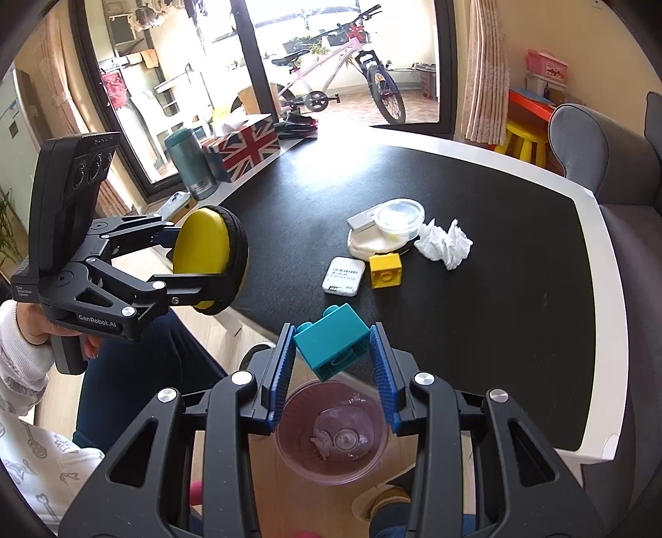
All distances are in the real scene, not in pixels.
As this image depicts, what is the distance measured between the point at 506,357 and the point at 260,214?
1.293 ft

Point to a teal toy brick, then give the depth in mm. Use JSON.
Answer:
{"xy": [331, 346], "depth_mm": 109}

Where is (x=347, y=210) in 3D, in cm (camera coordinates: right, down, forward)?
(2.5, -8.7, 36.9)

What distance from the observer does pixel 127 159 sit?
4.185 feet

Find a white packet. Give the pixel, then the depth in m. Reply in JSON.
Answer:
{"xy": [344, 276], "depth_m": 0.281}

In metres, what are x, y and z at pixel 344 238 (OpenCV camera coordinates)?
(0.019, -0.039, 0.330)

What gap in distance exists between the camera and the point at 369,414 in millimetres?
546

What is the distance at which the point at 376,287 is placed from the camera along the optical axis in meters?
0.273

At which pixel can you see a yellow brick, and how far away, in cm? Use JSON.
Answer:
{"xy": [385, 270], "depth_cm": 25.2}

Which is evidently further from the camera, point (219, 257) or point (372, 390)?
point (372, 390)

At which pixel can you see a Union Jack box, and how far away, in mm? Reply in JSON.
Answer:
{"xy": [243, 147], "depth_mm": 484}

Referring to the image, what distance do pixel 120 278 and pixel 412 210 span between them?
0.290 meters

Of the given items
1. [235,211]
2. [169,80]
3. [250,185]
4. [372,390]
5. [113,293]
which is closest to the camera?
[113,293]

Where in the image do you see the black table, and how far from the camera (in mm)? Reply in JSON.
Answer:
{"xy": [497, 331], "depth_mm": 213}

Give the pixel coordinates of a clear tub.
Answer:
(399, 217)

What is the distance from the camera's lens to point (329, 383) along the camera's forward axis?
0.459 meters

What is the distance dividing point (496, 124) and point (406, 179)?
1.119 m

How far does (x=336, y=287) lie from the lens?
0.900 ft

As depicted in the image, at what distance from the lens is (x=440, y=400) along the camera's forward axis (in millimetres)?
65

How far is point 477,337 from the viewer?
8.48 inches

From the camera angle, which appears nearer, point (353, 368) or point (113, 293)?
point (113, 293)

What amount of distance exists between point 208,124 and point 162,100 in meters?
0.707

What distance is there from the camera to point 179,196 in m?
0.467
